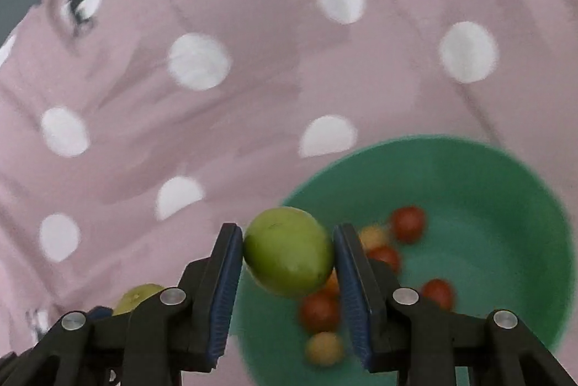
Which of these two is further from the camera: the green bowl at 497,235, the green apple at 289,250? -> the green bowl
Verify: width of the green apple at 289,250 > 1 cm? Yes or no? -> yes
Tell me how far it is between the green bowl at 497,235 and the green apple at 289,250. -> about 183 mm
